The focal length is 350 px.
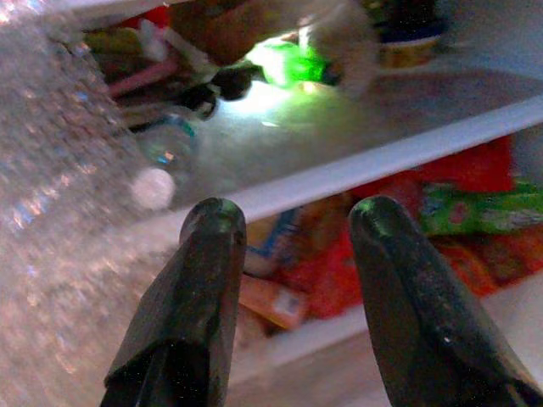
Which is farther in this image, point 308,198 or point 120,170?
point 308,198

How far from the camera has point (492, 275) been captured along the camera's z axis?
1.282 ft

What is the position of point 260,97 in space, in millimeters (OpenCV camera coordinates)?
(-18, -147, 486)

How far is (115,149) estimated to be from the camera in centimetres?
17.1

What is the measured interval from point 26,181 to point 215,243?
111 millimetres

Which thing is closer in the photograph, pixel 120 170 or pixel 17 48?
pixel 17 48

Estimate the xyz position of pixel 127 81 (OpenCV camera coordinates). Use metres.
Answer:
(-0.161, -0.132, 0.379)

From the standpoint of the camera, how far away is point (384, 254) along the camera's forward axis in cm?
7.2

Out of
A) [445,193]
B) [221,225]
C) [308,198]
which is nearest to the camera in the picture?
[221,225]

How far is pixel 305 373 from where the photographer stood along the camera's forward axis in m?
0.401

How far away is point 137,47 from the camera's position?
15.75 inches

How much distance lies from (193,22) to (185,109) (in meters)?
0.097

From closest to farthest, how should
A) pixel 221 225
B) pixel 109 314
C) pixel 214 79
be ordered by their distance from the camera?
pixel 221 225
pixel 109 314
pixel 214 79

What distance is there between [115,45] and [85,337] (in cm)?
35.2

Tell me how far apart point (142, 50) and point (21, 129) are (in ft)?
1.014

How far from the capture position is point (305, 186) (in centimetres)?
26.1

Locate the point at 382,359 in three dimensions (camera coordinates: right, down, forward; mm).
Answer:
(24, 35, 76)

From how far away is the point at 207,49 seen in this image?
393 millimetres

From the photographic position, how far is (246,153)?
0.351 meters

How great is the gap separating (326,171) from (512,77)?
0.938ft

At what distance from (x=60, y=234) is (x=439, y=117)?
1.124 ft

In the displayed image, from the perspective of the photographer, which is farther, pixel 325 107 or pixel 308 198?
pixel 325 107

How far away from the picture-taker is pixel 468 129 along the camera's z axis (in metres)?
0.304
